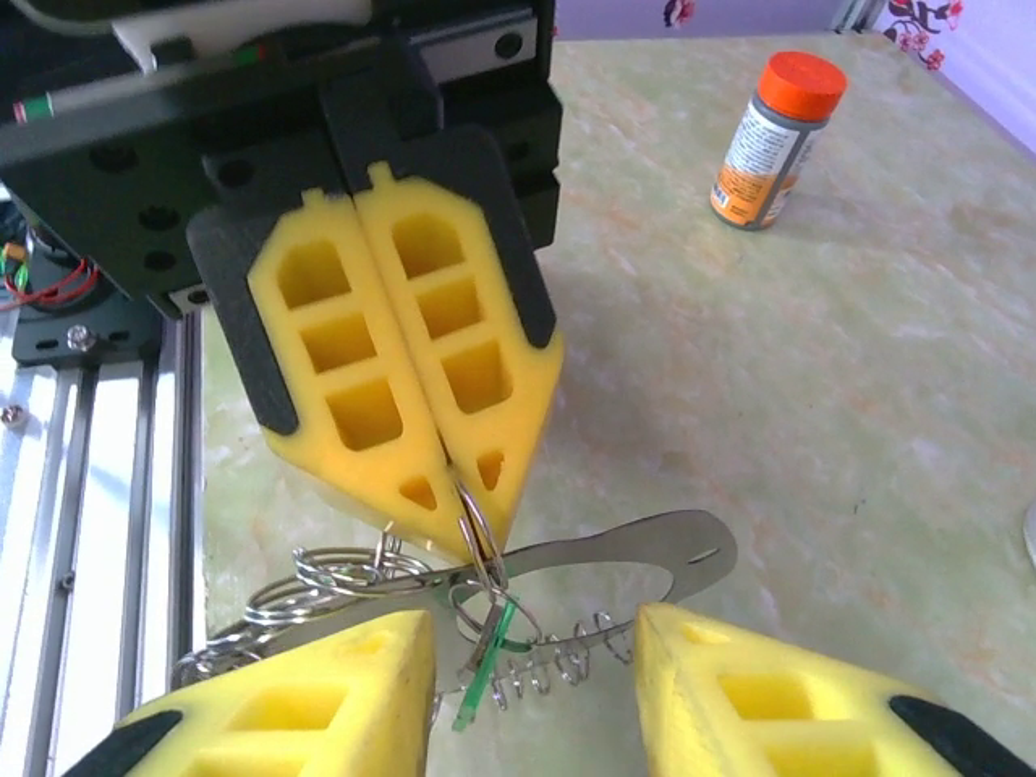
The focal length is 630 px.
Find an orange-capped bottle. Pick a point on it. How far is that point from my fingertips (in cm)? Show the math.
Where the fingertips would meet: at (534, 636), depth ≈ 9.3 cm
Orange-capped bottle: at (800, 89), depth ≈ 38.1 cm
Ahead = object depth - fingertip depth = 38.1 - 9.3 = 28.8 cm
Right of the fingertips ≈ 16.8 cm
Down from the fingertips ≈ -21.9 cm
Total distance = √(ahead² + right² + down²) = √(28.8² + 16.8² + (-21.9)²) = 39.9 cm
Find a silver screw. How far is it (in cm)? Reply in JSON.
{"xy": [81, 339], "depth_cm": 33.4}
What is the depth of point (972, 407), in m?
0.39
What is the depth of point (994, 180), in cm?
54.8
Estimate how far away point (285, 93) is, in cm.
10.4
